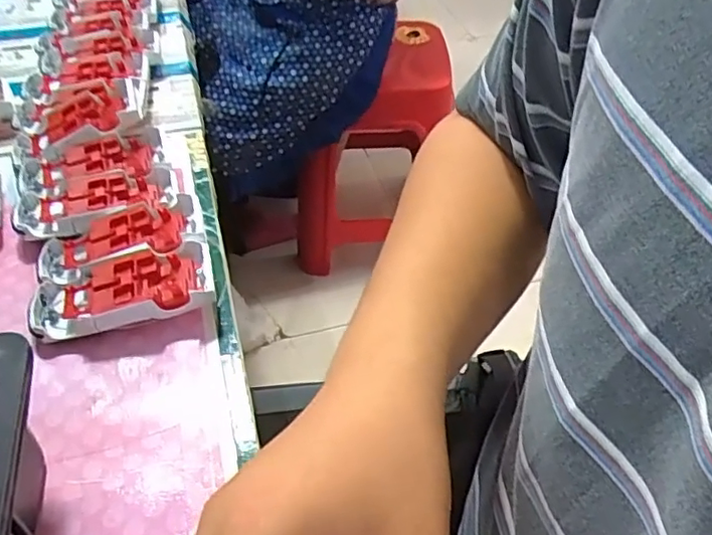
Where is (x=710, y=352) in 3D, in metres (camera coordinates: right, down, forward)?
(0.114, 0.027, 0.193)

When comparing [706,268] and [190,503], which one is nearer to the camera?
[706,268]

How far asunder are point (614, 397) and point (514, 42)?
0.191 meters

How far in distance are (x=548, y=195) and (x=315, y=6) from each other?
2.592ft

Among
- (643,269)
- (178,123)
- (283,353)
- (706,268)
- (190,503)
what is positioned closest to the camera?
(706,268)

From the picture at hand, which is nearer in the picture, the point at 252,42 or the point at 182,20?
the point at 182,20

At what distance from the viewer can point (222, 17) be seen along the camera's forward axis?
1.147m

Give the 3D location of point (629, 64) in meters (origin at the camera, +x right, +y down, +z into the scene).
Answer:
(0.097, -0.072, 0.213)

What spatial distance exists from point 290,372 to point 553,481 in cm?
107.0

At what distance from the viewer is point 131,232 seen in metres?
0.463

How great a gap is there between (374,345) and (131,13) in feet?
2.074

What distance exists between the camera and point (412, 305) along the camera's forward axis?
27.9 cm

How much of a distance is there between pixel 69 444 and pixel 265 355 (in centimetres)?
91.4

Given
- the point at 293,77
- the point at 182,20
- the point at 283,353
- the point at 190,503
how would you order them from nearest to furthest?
the point at 190,503
the point at 182,20
the point at 293,77
the point at 283,353

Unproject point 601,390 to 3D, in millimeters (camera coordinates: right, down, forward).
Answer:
(95, 48, 234)

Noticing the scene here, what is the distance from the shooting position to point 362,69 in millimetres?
1114

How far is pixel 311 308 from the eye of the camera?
1.416m

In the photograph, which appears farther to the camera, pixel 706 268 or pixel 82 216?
pixel 82 216

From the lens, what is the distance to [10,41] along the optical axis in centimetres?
70.6

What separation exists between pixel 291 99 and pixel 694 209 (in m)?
0.963

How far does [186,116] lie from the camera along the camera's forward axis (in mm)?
625

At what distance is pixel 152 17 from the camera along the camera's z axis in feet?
2.339

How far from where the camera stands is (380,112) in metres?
1.167
